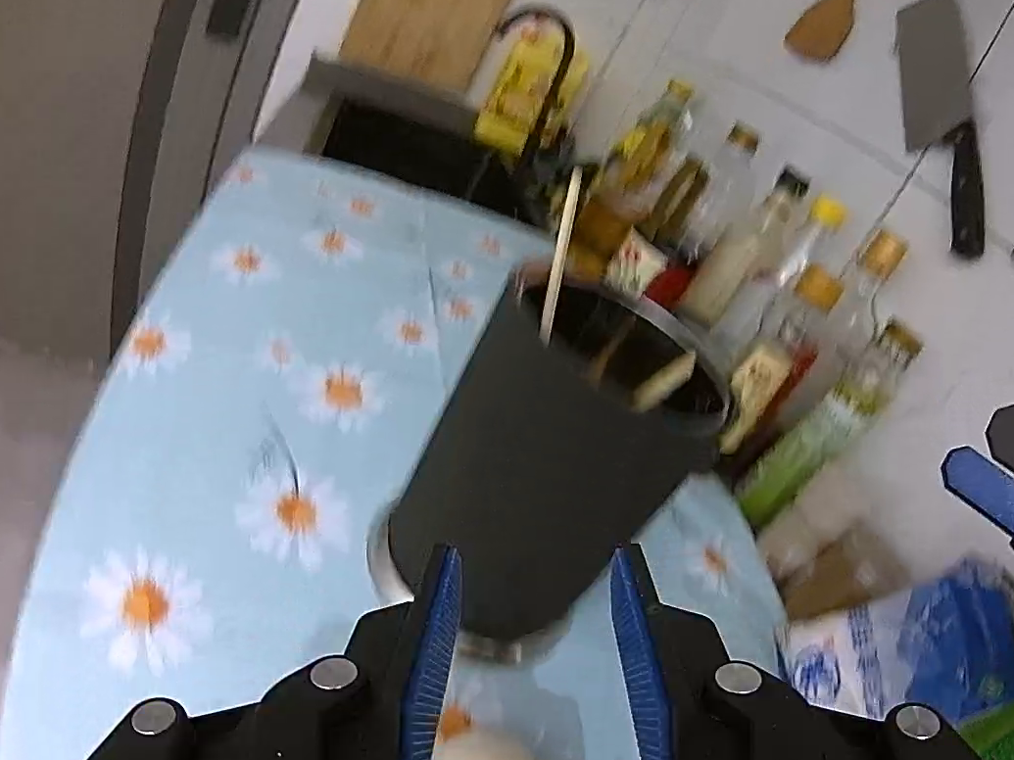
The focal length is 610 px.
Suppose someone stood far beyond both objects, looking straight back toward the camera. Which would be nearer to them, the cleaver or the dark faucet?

The dark faucet

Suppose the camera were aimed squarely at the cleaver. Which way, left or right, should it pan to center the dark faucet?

Left

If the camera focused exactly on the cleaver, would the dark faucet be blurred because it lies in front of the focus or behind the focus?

Behind the focus

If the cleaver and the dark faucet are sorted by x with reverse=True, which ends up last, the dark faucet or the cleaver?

The dark faucet

